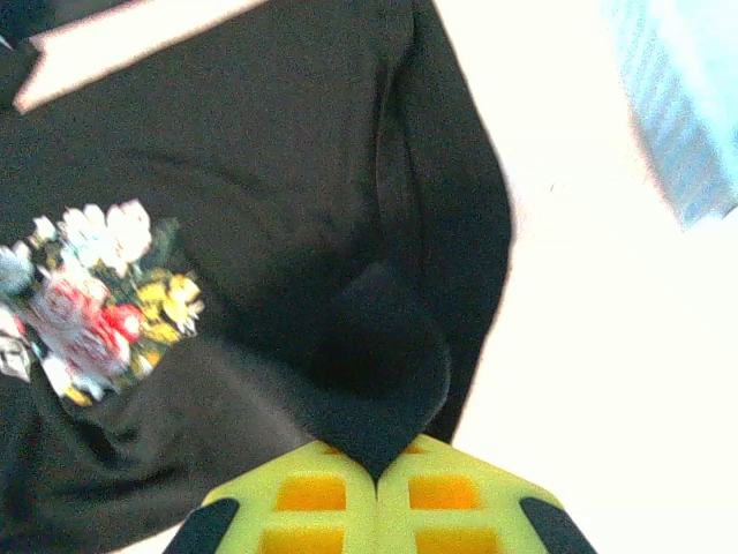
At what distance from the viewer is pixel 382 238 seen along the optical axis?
1.020ft

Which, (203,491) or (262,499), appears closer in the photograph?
(262,499)

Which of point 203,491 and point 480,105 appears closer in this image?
point 203,491

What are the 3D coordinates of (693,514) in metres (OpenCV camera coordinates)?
(0.161, 0.116, 0.223)

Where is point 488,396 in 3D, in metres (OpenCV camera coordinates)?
(0.069, 0.068, 0.266)

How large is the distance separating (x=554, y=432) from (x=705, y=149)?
0.525ft

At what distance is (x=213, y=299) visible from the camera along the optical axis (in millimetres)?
340

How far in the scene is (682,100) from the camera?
21.4cm

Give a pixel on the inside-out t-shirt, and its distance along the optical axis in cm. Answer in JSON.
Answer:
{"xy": [288, 174], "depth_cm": 35.0}

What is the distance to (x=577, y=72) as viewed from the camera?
0.992 ft

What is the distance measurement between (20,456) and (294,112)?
1.118ft

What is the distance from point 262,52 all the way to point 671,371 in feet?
1.278

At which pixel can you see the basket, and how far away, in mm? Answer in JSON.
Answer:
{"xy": [680, 104], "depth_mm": 217}

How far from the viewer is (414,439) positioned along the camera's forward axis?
83 millimetres

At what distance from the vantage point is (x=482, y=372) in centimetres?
27.1

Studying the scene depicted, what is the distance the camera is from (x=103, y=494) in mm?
314

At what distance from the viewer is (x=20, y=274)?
0.394 metres

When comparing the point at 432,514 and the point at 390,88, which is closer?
the point at 432,514

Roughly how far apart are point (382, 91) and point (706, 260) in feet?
0.794
